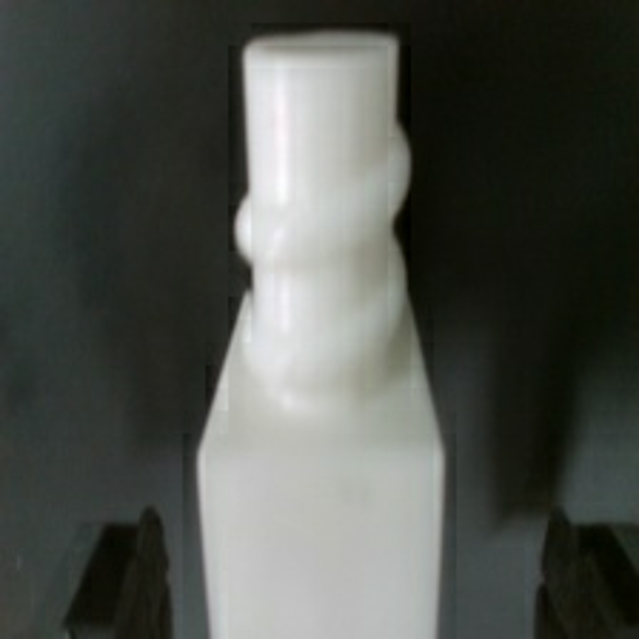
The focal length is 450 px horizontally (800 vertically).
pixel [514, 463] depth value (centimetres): 9.6
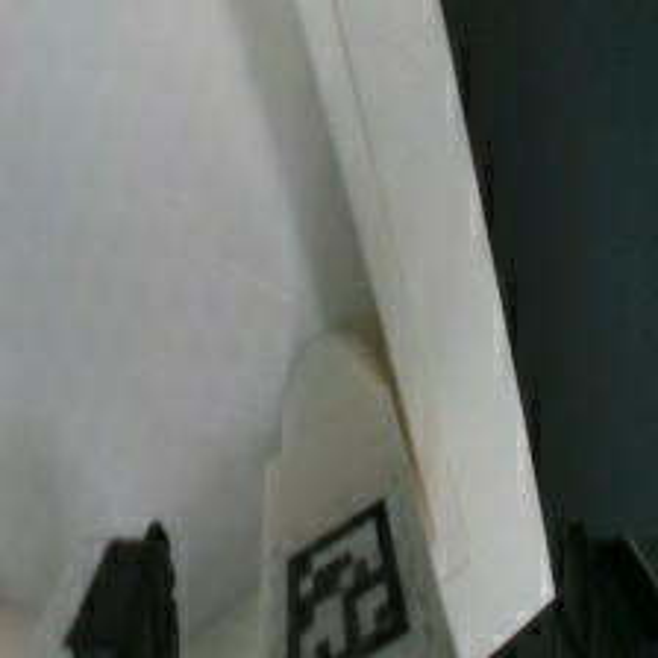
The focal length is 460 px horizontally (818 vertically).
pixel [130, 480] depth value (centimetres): 14.1
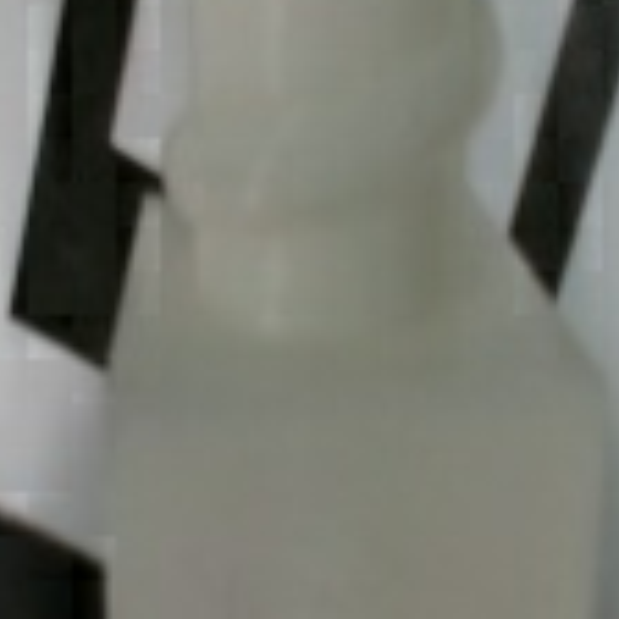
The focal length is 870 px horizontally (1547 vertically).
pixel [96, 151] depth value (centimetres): 7.7
